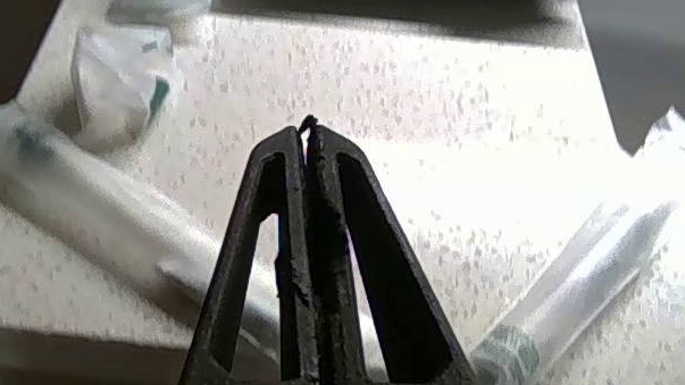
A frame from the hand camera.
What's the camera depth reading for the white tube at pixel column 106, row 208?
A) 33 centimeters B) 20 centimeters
A) 33 centimeters
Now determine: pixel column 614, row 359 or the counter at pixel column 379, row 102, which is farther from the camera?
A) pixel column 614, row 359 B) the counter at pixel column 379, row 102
B) the counter at pixel column 379, row 102
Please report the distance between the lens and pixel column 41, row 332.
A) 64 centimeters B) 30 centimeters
B) 30 centimeters
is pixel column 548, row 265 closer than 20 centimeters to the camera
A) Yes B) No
B) No
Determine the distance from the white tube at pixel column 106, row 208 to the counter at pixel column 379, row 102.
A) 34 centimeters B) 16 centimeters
B) 16 centimeters
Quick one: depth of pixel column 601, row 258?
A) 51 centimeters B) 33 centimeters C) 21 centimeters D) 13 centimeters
B) 33 centimeters
